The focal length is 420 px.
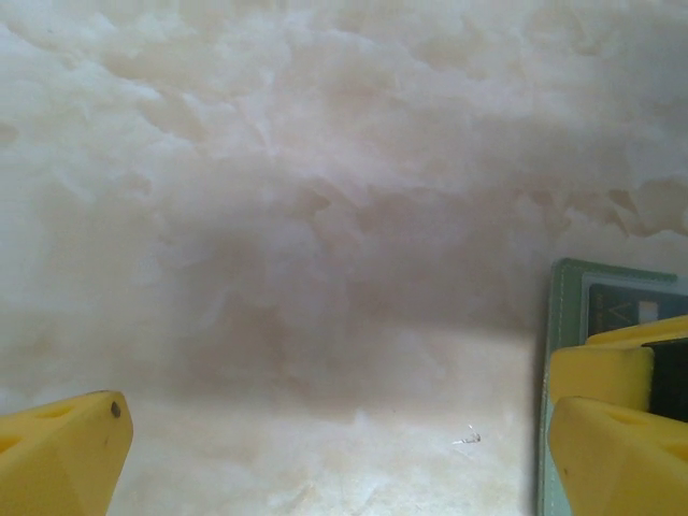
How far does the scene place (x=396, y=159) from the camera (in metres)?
0.174

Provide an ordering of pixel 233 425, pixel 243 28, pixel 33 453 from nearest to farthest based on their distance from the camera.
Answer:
1. pixel 33 453
2. pixel 233 425
3. pixel 243 28

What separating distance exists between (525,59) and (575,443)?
0.167 metres

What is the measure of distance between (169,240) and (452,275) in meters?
0.111

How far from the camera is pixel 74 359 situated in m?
0.150

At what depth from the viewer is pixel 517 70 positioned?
7.35 inches

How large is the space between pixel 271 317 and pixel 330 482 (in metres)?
0.063

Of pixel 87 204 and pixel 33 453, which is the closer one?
pixel 33 453

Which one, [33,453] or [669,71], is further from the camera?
[669,71]

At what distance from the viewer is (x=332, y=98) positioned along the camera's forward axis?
0.175m

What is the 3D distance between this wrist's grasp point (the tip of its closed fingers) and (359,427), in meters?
0.069

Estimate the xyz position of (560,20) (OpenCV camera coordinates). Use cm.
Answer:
(10.3, -11.1, 19.3)

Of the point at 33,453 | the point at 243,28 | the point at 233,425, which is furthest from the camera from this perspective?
the point at 243,28

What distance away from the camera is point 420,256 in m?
0.169

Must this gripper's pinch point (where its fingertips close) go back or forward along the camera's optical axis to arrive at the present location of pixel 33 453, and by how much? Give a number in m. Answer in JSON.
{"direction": "back", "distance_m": 0.028}

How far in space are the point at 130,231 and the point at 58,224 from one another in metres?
0.026

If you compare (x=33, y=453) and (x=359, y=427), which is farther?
(x=359, y=427)

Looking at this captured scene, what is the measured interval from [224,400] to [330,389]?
0.039 metres

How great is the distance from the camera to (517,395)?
0.165 meters

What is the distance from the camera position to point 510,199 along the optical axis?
17.7cm

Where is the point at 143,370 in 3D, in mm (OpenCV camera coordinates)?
(-70, 39, 152)

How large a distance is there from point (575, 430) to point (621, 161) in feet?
0.489

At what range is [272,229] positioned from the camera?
0.164 m

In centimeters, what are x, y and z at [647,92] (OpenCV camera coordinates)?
(14.3, -7.7, 19.2)

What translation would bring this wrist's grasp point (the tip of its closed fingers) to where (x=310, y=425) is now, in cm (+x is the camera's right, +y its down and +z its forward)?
(-1.1, 2.6, 6.1)

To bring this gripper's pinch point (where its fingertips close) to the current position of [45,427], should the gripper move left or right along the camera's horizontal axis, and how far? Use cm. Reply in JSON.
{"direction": "left", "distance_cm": 5.2}

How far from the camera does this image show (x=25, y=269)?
0.500 feet
